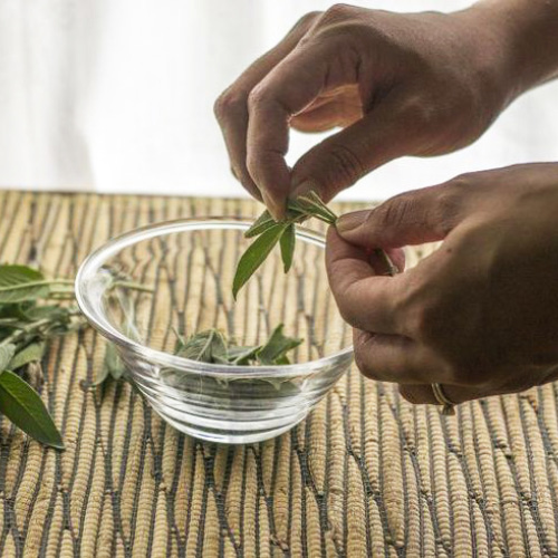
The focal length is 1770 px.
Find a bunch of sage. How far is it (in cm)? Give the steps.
Position in the image: (285, 237)
Edges: (238, 262), (336, 218)
Apparent size = sqrt((336 - 238)**2 + (262 - 218)**2) = 107 px
Physical size ~ 4.6 cm
Distance = focal length * physical size / apparent size = 1770 * 4.6 / 107 = 76.1 cm
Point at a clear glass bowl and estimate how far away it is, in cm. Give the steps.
Position in the image: (208, 305)
Edges: (85, 260), (335, 381)
Apparent size = sqrt((335 - 85)**2 + (381 - 260)**2) = 278 px
Physical size ~ 13.4 cm
Distance = focal length * physical size / apparent size = 1770 * 13.4 / 278 = 85.3 cm
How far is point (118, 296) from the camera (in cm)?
84.8
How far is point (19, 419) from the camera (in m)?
0.781
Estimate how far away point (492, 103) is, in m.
0.812
